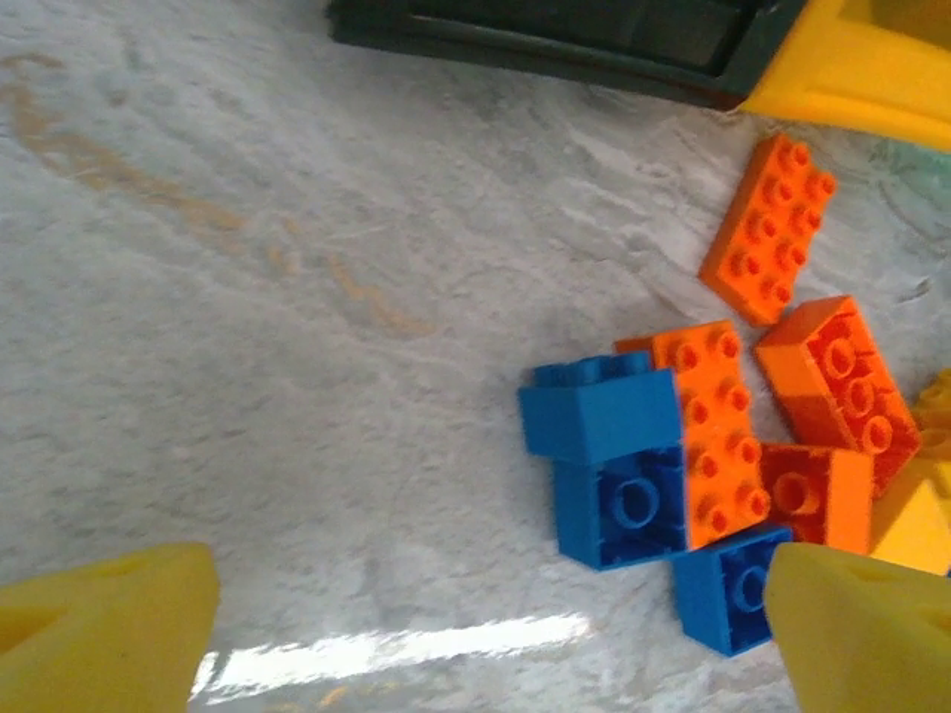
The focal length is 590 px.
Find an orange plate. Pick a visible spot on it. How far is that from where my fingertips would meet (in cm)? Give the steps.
Where the fingertips would meet: pixel (490, 576), depth ≈ 9.3 cm
Orange plate: pixel (768, 223), depth ≈ 19.7 cm
Forward = object depth - fingertip depth = 19.7 - 9.3 = 10.4 cm
Right of the fingertips ≈ 9.6 cm
Down from the fingertips ≈ -8.0 cm
Total distance = √(forward² + right² + down²) = √(10.4² + 9.6² + (-8.0)²) = 16.3 cm
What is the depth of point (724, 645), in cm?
16.6
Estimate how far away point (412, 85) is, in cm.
16.1
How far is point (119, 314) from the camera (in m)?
0.130
